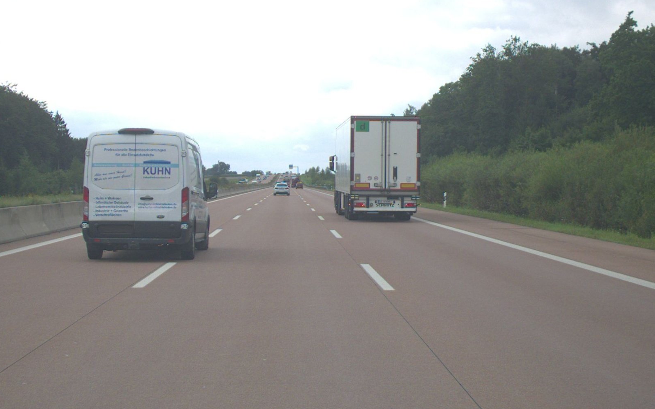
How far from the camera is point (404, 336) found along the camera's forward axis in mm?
13715

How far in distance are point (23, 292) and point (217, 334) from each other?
566 centimetres

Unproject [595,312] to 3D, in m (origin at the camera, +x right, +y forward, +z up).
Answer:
(3.11, 16.26, -1.24)

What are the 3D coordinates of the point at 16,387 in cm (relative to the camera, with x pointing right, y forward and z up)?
(-225, 1013, -132)

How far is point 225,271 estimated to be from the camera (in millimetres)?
22899

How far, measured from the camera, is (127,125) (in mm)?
23283

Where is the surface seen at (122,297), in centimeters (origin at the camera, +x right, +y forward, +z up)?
(-260, 1777, -117)

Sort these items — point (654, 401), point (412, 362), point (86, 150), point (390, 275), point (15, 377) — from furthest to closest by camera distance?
point (86, 150) → point (390, 275) → point (412, 362) → point (15, 377) → point (654, 401)

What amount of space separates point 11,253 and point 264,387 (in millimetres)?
18128

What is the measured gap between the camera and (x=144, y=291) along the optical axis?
18.6 m

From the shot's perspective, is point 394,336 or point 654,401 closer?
point 654,401

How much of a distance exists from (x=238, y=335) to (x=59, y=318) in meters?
2.49

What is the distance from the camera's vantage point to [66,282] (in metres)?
20.1

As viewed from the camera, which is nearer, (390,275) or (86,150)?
(390,275)

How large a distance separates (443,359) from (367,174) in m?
38.5

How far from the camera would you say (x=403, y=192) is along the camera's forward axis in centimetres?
5077

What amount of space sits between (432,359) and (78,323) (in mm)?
4325

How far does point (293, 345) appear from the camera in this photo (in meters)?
12.8

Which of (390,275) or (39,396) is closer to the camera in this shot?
(39,396)

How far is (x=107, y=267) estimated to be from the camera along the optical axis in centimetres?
2373

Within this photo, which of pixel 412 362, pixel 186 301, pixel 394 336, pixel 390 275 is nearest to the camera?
pixel 412 362

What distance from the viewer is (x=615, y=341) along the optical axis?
529 inches

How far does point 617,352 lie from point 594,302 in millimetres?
4943
